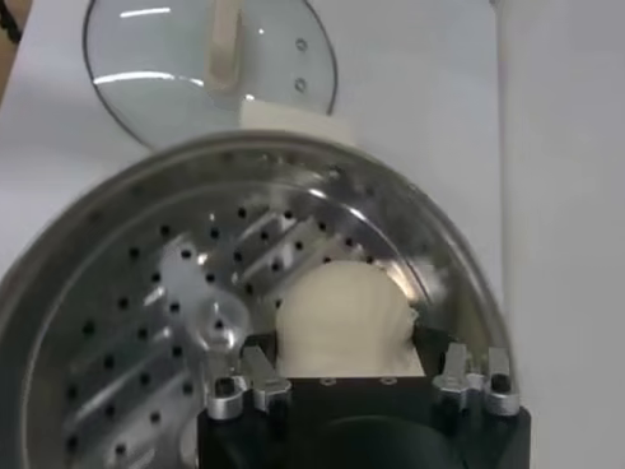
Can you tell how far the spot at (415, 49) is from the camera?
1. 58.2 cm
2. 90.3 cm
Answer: 1
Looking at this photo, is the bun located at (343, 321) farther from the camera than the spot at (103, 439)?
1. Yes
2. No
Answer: 2
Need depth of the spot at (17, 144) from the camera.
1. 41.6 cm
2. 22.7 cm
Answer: 1
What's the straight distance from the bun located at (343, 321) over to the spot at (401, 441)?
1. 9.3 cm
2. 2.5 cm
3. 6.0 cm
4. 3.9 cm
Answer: 1
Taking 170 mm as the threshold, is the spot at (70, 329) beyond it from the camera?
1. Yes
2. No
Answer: 1
